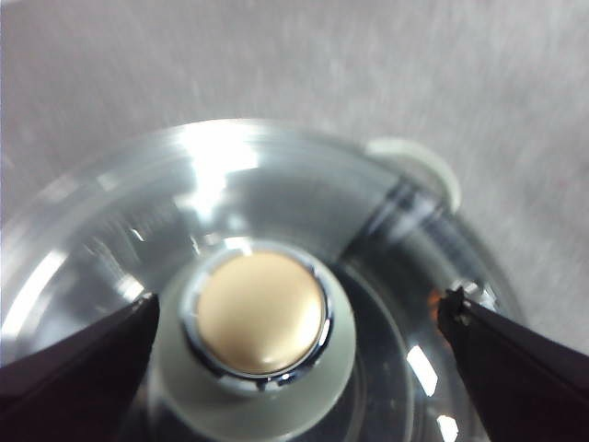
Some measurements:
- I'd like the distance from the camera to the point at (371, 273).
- about 26.5 cm
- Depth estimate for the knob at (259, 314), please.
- about 13.5 cm
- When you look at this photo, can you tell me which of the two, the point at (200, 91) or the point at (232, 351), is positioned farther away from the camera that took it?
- the point at (200, 91)
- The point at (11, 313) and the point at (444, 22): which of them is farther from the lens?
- the point at (444, 22)
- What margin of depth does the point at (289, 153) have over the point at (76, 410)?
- about 15.5 cm
